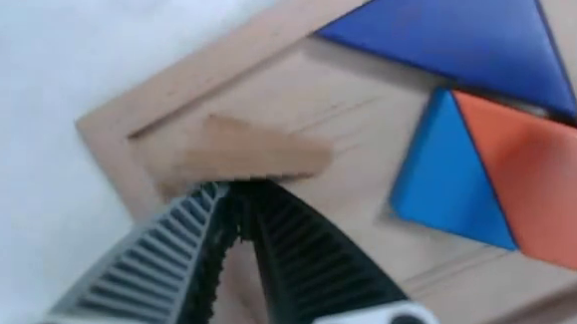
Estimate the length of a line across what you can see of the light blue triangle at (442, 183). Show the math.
Real span ≈ 2.3 cm
Edges: (391, 206), (482, 167)
Apparent span = √((482 − 391)² + (206 − 167)²) = 99 px
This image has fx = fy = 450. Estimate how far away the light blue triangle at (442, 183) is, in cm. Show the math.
Distance = focal length × real span ÷ apparent span = 450 × 2.3 ÷ 99 = 10.5 cm
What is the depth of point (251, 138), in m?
0.112
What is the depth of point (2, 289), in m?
0.125
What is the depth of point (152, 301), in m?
0.078
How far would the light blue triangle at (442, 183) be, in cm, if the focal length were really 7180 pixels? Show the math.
Distance = focal length × real span ÷ apparent span = 7180 × 2.3 ÷ 99 = 166.8 cm
